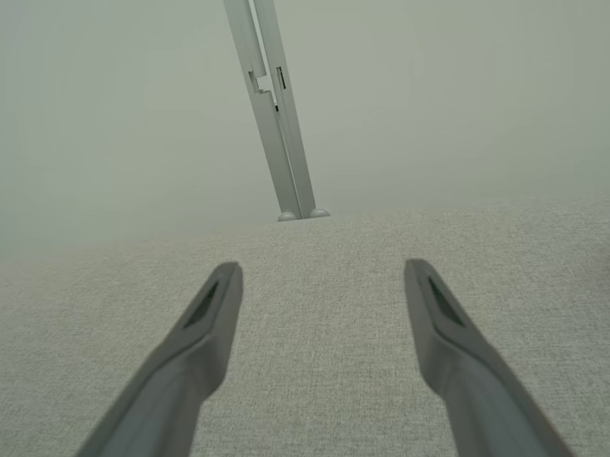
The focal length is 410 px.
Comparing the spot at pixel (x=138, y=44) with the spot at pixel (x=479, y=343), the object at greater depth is the spot at pixel (x=138, y=44).
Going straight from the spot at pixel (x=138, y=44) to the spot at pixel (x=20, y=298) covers 476 millimeters.
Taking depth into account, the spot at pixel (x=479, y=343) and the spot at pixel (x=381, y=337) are 200 millimeters apart.
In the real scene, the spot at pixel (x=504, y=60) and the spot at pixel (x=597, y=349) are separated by 520 millimeters, point to point.
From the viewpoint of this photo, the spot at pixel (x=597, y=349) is 228 millimeters away.
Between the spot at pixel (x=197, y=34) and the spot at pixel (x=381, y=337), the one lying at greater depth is the spot at pixel (x=197, y=34).
